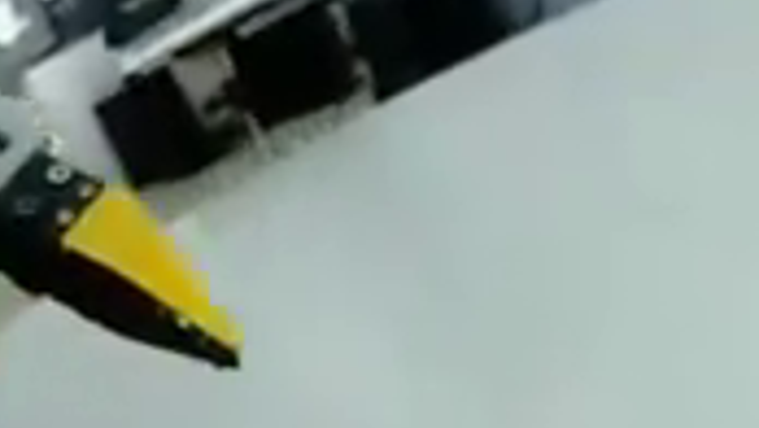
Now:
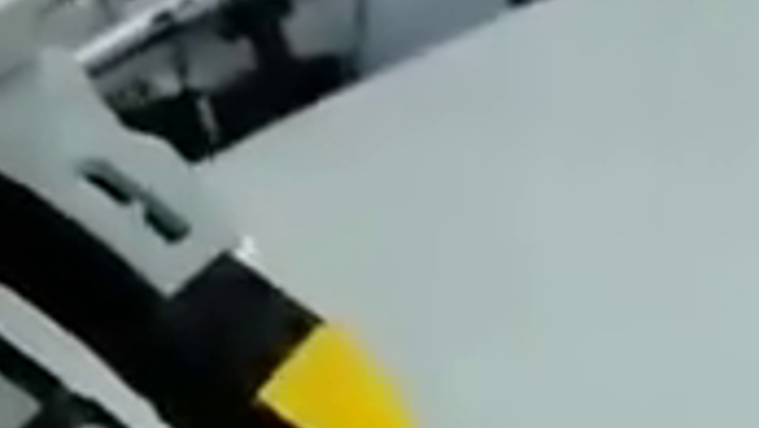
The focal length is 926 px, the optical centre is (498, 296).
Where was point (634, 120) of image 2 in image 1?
out of view
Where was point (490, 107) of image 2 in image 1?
[696, 65]
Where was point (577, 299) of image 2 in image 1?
out of view
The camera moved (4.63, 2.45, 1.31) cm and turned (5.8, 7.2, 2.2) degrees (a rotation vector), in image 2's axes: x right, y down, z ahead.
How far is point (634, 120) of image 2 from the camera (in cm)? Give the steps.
Same point in image 1: out of view, so can't triangulate
Estimated depth ≈ 41.0 cm
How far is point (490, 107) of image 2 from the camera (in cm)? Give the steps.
Same point in image 1: (696, 65)
Lens distortion: too large to triangulate
Estimated depth ≈ 50.5 cm
